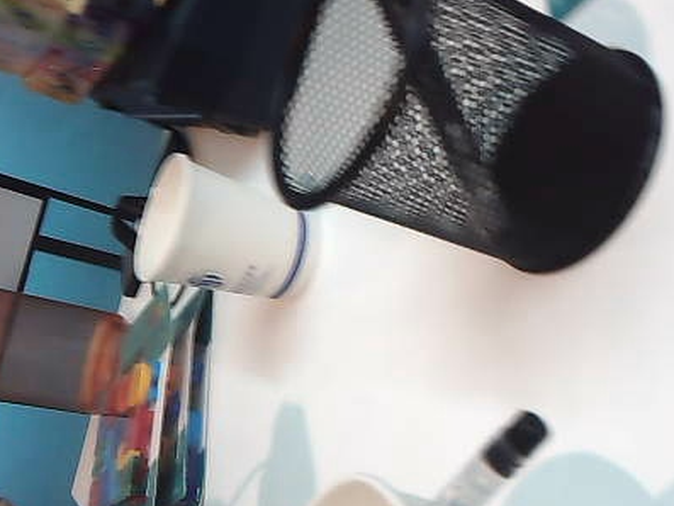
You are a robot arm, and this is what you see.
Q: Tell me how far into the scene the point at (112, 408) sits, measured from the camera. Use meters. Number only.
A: 0.590
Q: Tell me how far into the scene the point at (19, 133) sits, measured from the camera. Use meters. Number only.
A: 2.792
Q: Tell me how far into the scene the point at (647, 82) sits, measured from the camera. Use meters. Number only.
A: 0.249
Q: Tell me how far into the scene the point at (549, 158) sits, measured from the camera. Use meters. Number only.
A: 0.239
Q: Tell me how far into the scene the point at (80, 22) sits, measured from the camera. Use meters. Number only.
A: 0.606
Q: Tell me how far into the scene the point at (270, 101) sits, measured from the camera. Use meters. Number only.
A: 0.545
